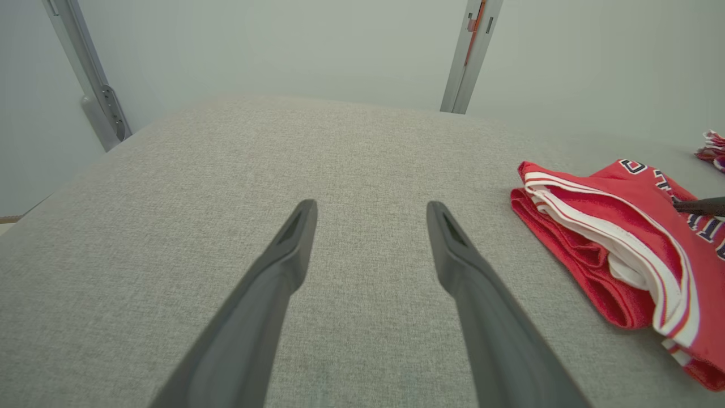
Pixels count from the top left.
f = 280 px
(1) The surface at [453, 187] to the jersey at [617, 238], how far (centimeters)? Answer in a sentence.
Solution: The distance from the surface at [453, 187] to the jersey at [617, 238] is 13.5 cm.
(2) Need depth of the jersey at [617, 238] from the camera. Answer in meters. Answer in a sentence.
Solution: The z-distance from the camera to the jersey at [617, 238] is 0.199 m.
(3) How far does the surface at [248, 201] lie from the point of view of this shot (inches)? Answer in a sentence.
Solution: From the viewpoint of this photo, the surface at [248, 201] is 9.8 in away.
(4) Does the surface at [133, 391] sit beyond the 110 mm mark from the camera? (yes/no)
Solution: yes
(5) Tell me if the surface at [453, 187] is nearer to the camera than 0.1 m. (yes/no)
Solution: no
